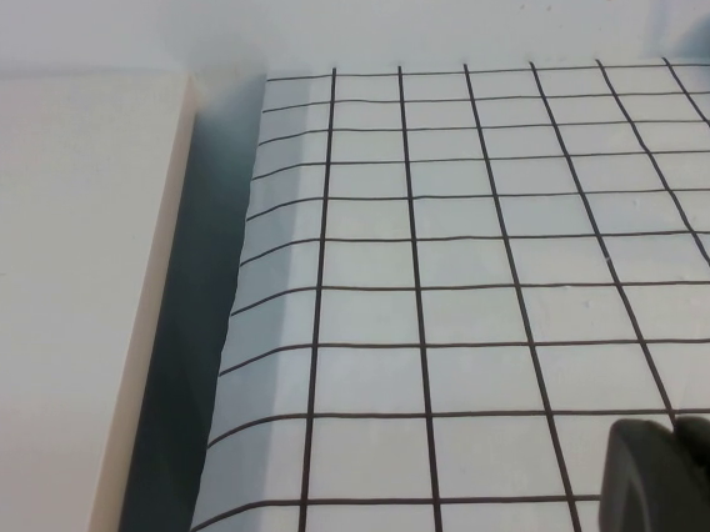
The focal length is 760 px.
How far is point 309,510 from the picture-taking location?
0.312 meters

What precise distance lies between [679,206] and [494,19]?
21.9cm

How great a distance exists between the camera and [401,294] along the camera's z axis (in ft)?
1.347

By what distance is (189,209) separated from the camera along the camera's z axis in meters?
0.647

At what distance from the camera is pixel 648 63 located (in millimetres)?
624

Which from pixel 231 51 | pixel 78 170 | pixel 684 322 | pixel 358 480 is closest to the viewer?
pixel 358 480

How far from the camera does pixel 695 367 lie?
1.218 ft

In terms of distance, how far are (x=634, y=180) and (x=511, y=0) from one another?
185 mm

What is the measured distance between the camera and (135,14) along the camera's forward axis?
1.867ft

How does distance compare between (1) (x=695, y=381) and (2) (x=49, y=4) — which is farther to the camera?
(2) (x=49, y=4)

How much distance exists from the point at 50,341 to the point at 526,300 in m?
0.243

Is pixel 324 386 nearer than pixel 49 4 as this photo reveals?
Yes

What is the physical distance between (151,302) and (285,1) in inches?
10.86

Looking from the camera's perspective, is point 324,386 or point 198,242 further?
point 198,242

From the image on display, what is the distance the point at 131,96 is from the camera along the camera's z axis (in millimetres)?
572

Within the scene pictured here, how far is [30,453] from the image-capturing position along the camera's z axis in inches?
12.73

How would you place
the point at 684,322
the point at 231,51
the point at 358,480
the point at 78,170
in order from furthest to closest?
the point at 231,51 > the point at 78,170 > the point at 684,322 > the point at 358,480

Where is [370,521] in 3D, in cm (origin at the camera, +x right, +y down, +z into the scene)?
(0.6, 10.4, 30.8)

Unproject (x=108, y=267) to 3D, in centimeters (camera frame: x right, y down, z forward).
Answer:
(-13.3, 0.1, 41.7)

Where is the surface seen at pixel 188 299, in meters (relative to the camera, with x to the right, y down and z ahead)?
(-0.129, 0.026, 0.594)

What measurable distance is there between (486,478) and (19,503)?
0.190m

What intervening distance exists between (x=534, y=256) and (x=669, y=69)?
0.920ft

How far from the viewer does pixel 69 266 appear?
1.372ft
